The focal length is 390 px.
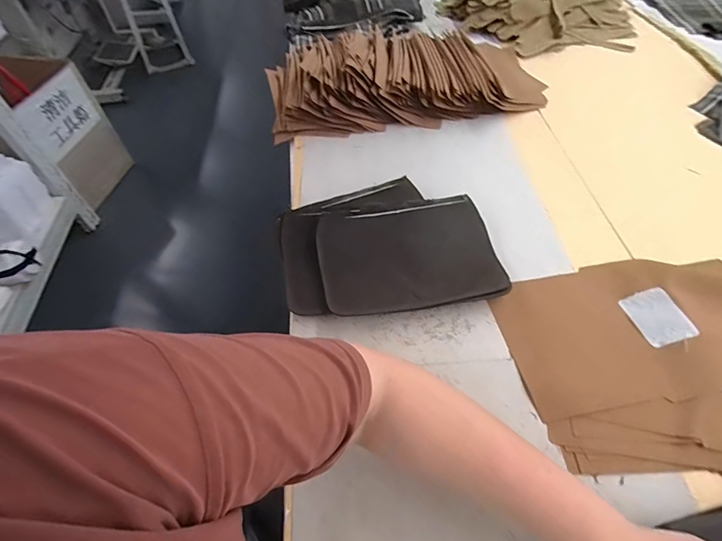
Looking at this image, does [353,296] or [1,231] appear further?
[1,231]

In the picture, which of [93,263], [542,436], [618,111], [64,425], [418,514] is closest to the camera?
[64,425]

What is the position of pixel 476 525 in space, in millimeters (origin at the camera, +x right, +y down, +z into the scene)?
(100, 221, 334)

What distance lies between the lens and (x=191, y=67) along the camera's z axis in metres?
2.321

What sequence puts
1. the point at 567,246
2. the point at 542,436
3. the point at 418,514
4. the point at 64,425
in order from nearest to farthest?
the point at 64,425 → the point at 418,514 → the point at 542,436 → the point at 567,246

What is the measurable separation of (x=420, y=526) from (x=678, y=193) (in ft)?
1.984

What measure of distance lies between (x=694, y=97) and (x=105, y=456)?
3.260ft

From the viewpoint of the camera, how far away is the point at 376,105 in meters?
0.674

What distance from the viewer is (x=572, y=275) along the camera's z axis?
0.497m

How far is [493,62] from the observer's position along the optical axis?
72.9 centimetres

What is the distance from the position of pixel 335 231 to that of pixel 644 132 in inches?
23.28

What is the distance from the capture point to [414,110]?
68.2 centimetres

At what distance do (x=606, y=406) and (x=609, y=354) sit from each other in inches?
2.41

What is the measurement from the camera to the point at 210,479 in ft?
0.571

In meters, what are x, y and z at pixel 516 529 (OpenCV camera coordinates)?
(0.135, 0.225, 0.335)

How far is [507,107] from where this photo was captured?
2.259 ft

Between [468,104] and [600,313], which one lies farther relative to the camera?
[468,104]

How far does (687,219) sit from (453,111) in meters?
0.392

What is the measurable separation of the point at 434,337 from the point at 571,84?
63.8 centimetres

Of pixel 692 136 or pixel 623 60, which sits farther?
pixel 623 60

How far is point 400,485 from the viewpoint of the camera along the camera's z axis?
0.347m

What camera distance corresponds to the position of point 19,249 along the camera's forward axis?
109.9 cm

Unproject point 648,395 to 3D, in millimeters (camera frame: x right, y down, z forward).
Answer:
(294, 128, 394)
